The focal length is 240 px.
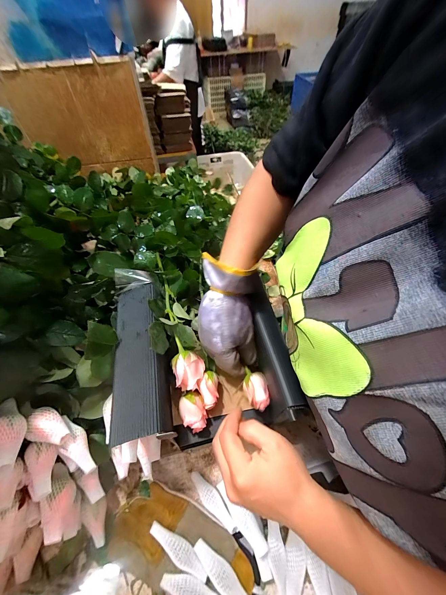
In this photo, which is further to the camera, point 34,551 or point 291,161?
point 34,551

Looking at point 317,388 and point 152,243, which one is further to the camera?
point 152,243

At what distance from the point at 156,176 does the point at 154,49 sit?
4.046ft

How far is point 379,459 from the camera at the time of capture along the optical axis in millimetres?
150

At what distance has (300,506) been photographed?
0.693ft

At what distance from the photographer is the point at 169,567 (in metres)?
0.320

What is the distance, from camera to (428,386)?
0.120 m

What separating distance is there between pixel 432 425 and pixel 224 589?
362 millimetres

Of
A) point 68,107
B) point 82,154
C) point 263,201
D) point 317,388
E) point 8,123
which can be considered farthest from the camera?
point 82,154

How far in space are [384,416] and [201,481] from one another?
13.42 inches

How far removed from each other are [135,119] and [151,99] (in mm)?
324

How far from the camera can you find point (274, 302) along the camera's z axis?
0.600 m

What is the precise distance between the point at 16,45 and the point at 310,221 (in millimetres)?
973

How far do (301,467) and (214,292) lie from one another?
217 mm

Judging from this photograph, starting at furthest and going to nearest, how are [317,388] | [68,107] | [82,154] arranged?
[82,154]
[68,107]
[317,388]

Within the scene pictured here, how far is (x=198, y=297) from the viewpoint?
462mm

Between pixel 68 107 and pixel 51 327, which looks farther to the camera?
pixel 68 107

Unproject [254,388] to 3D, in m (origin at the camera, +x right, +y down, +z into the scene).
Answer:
(0.044, 0.125, 0.324)

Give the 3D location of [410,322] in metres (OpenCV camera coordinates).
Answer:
(0.104, 0.014, 0.131)

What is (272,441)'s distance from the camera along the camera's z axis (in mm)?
233

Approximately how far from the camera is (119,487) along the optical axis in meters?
0.383

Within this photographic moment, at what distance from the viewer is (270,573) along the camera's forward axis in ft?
0.992

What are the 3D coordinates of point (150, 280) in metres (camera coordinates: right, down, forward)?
(-0.122, -0.028, 0.395)
